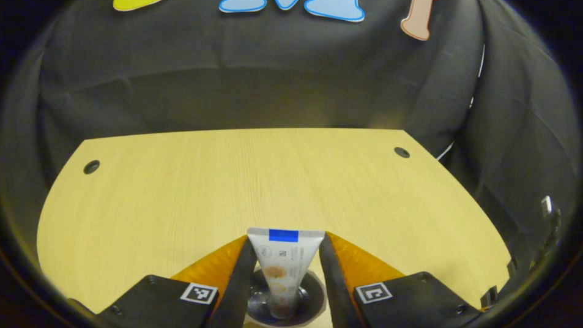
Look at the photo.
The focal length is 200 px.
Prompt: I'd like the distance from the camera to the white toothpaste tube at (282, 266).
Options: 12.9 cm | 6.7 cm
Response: 12.9 cm

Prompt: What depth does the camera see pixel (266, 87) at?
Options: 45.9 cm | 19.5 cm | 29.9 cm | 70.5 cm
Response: 45.9 cm

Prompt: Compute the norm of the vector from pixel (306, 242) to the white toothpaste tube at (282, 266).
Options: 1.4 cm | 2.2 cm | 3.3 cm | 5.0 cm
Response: 3.3 cm

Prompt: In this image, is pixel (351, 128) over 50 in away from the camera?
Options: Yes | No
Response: No

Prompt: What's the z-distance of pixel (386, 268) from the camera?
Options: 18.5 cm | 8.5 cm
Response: 8.5 cm

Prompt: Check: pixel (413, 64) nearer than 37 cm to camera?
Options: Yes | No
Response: No

